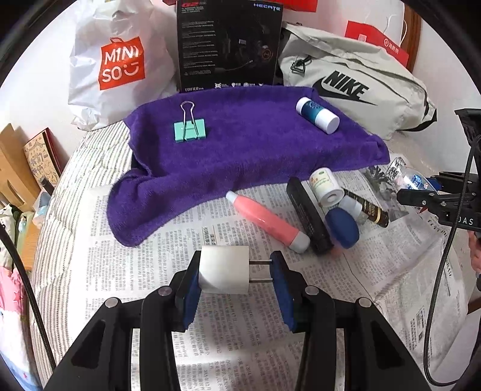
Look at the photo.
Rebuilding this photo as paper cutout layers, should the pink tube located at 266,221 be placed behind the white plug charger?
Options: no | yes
yes
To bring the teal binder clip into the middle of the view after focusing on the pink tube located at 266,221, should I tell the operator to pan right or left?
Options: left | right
left
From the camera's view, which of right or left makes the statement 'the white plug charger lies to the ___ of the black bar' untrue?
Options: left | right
right
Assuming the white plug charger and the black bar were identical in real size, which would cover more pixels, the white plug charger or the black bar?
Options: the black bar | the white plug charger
the white plug charger
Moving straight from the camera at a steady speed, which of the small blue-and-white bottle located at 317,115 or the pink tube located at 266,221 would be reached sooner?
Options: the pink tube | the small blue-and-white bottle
the pink tube
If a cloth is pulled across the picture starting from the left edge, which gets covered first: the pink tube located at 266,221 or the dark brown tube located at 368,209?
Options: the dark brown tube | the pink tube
the pink tube
